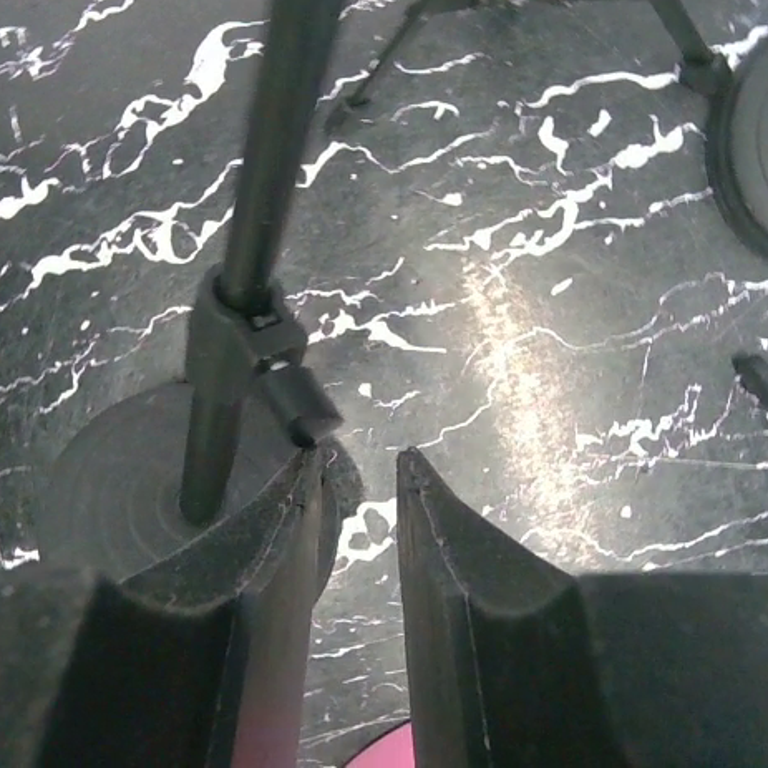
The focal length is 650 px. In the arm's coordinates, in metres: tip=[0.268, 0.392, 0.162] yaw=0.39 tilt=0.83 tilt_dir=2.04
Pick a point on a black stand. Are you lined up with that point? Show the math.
Black stand: at (758, 379)
Where the gripper would land if lowered vertically: (388, 408)
Error right in the image ≈ 0.151 m
Error up in the image ≈ 0.014 m
Image right, in the arm's axes = (cos(yaw), sin(yaw)) = (cos(0.39), sin(0.39)) = (0.925, 0.380)
Image up, in the arm's axes = (-sin(yaw), cos(yaw)) = (-0.380, 0.925)
Move = error right × image right + error up × image up = 0.151 × (0.925, 0.380) + 0.014 × (-0.380, 0.925) = (0.134, 0.070) m
Target = tip + move = (0.268, 0.392) + (0.134, 0.070) = (0.402, 0.462) m
Length of the move = √(0.134² + 0.070²) = 0.151 m
Lined up (within 0.02 m)? 0.151 ≥ 0.02, so no
